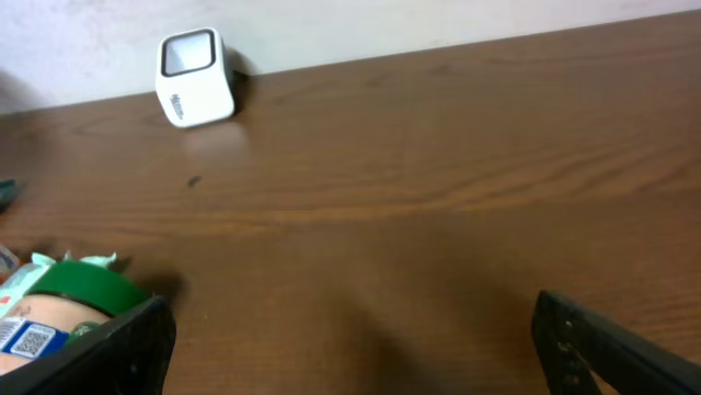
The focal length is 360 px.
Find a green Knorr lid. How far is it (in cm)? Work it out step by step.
Position in the image: (79, 281)
Endpoints: (84, 304), (94, 266)
Size in pixels = sqrt((94 - 84)**2 + (304 - 266)**2) = 39 px
Physical size ~ 2.3 cm
Depth = focal length * physical size / size in pixels = 360 * 2.3 / 39 = 21.2 cm
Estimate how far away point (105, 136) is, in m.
0.49
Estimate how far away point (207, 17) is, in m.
0.52
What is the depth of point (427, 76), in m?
0.47
